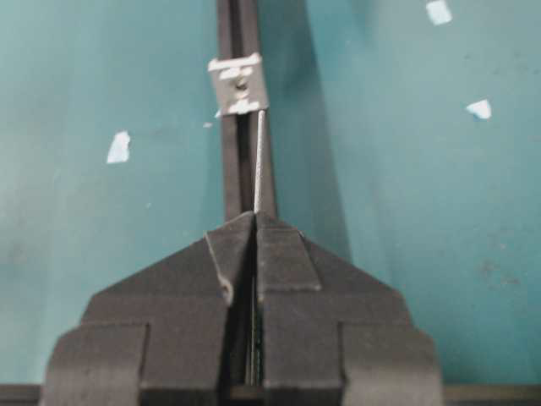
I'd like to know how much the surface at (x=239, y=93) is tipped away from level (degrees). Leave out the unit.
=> 86
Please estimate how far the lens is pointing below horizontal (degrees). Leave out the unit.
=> 57
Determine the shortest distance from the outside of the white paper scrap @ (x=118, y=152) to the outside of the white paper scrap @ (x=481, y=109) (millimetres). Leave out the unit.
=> 169
